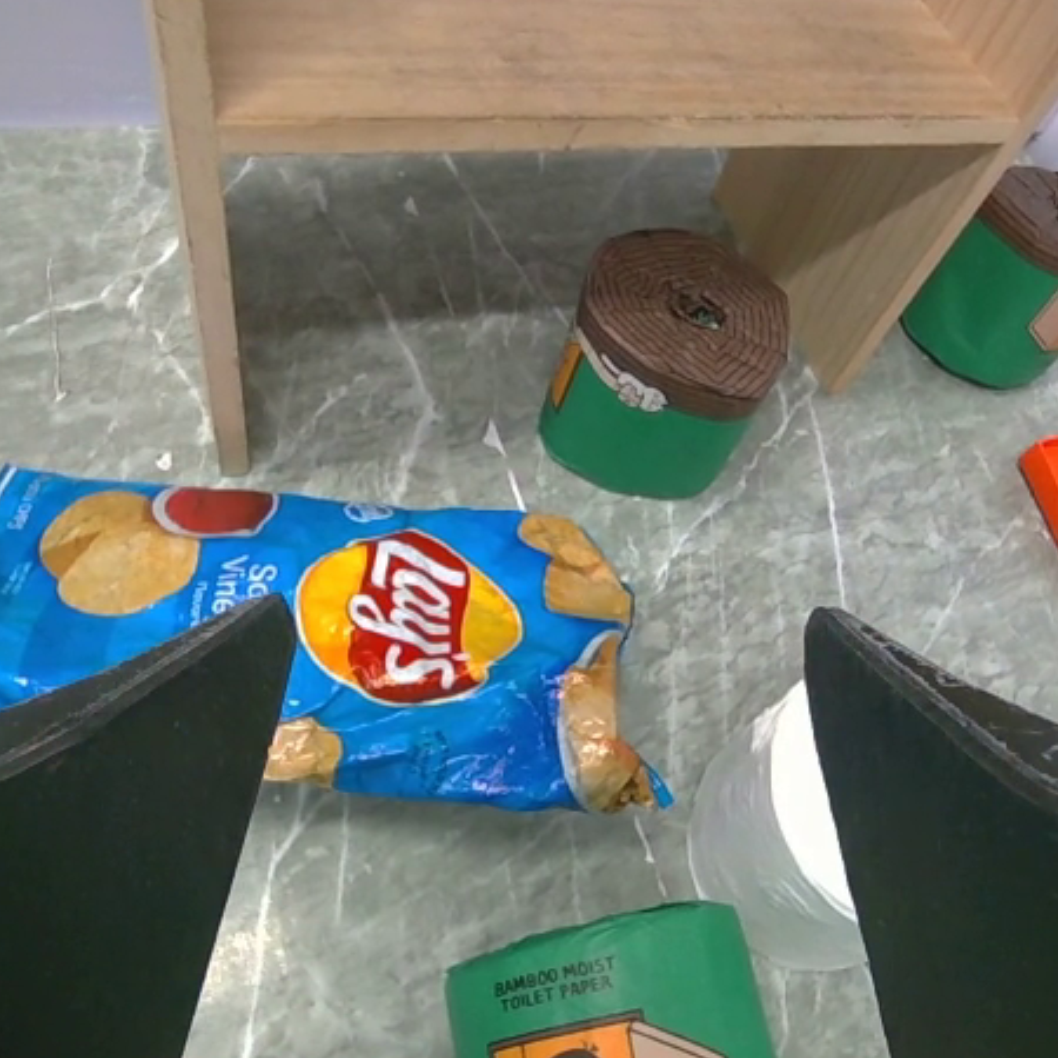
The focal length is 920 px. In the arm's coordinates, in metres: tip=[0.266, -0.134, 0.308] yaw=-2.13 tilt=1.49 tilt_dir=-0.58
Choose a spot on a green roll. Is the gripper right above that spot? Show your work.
Green roll: pixel (633, 993)
Spot straight below the gripper: (393, 948)
Offset right in the picture ~ 0.072 m
Offset up in the picture ~ -0.027 m
Picture right, in the arm's axes = (cos(yaw), sin(yaw)) = (cos(-2.13), sin(-2.13)) = (-0.531, -0.848)
Picture up, in the arm's axes = (-sin(yaw), cos(yaw)) = (0.848, -0.531)
Move = offset right * picture right + offset up * picture up = 0.072 * (-0.531, -0.848) + (-0.027) * (0.848, -0.531) = (-0.061, -0.047) m
New position = tip + move = (0.266, -0.134) + (-0.061, -0.047) = (0.205, -0.181) m
Length of the move = sqrt((-0.061)**2 + (-0.047)**2) = 0.077 m
Lined up (within 0.02 m)? 0.077 >= 0.02, so no
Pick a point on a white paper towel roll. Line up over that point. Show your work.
White paper towel roll: pixel (762, 838)
Spot straight below the gripper: (393, 948)
Offset right in the picture ~ 0.133 m
Offset up in the picture ~ 0.034 m
Picture right, in the arm's axes = (cos(yaw), sin(yaw)) = (cos(-2.13), sin(-2.13)) = (-0.531, -0.848)
Picture up, in the arm's axes = (-sin(yaw), cos(yaw)) = (0.848, -0.531)
Move = offset right * picture right + offset up * picture up = 0.133 * (-0.531, -0.848) + 0.034 * (0.848, -0.531) = (-0.042, -0.131) m
New position = tip + move = (0.266, -0.134) + (-0.042, -0.131) = (0.224, -0.265) m
Length of the move = sqrt((-0.042)**2 + (-0.131)**2) = 0.138 m
Lined up before the move (within 0.02 m)? 0.138 >= 0.02, so no
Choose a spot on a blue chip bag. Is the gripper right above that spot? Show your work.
Blue chip bag: pixel (454, 668)
Spot straight below the gripper: (393, 948)
Offset right in the picture ~ 0.008 m
Offset up in the picture ~ 0.093 m
Picture right, in the arm's axes = (cos(yaw), sin(yaw)) = (cos(-2.13), sin(-2.13)) = (-0.531, -0.848)
Picture up, in the arm's axes = (-sin(yaw), cos(yaw)) = (0.848, -0.531)
Move = offset right * picture right + offset up * picture up = 0.008 * (-0.531, -0.848) + 0.093 * (0.848, -0.531) = (0.075, -0.056) m
New position = tip + move = (0.266, -0.134) + (0.075, -0.056) = (0.341, -0.190) m
Length of the move = sqrt(0.075**2 + (-0.056)**2) = 0.094 m
Lined up (within 0.02 m)? 0.094 >= 0.02, so no
